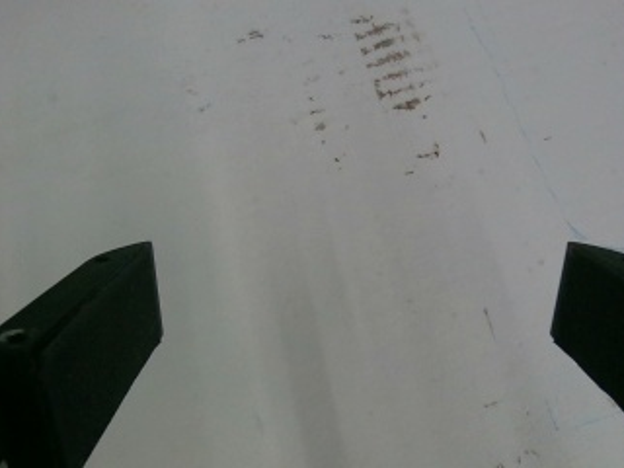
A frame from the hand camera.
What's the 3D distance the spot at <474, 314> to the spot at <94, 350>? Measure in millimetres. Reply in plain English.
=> A straight line from the spot at <474, 314> to the spot at <94, 350> would be 190 mm long.
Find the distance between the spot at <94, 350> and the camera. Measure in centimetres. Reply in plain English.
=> The camera sees the spot at <94, 350> at a depth of 7.1 cm.
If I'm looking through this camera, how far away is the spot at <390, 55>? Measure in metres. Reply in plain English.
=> Along the camera's viewing axis, the spot at <390, 55> is 0.259 m out.
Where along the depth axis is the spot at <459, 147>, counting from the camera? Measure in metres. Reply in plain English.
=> The camera is separated from the spot at <459, 147> by 0.243 m.
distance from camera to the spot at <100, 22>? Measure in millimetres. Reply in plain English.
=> The spot at <100, 22> lies at roughly 258 mm from the camera.
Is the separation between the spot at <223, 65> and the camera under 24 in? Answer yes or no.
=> yes
